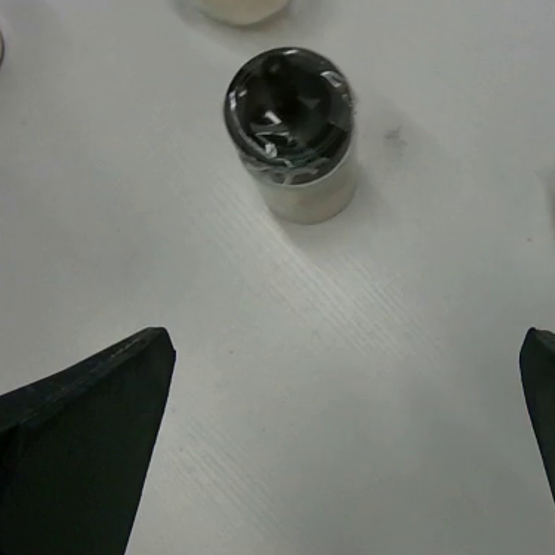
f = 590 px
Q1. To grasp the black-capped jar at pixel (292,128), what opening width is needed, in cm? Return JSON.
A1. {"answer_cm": 5.9}

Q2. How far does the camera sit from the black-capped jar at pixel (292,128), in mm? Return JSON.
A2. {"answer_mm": 269}

